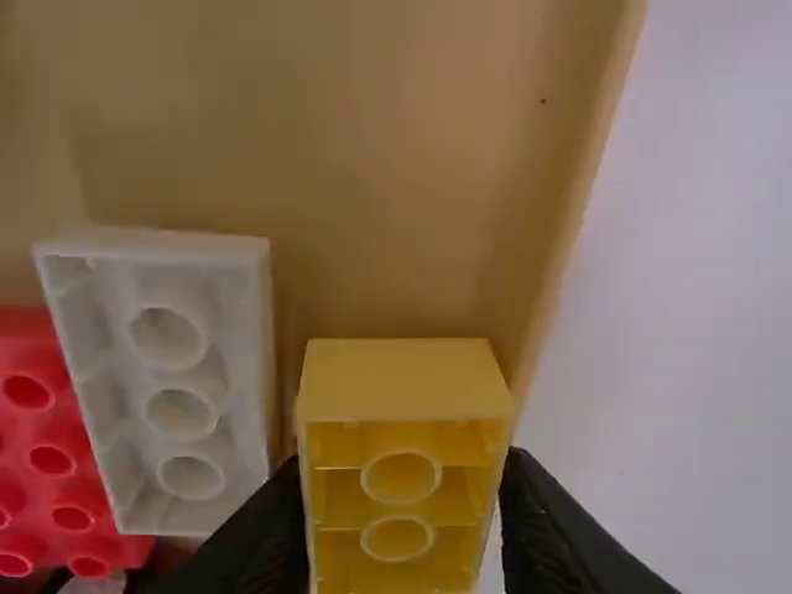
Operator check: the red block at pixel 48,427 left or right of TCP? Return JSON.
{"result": "left"}

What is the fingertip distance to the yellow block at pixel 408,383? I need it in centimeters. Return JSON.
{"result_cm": 3.1}

